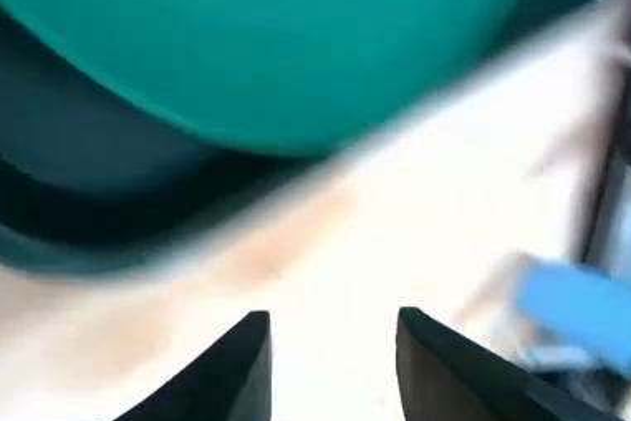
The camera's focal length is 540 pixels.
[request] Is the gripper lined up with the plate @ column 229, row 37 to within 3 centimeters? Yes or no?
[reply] No
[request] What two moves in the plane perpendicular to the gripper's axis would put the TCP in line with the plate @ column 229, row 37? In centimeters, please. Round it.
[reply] 3 to the left, then 6 up
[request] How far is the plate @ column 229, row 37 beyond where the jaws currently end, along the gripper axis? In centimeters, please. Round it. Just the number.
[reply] 8
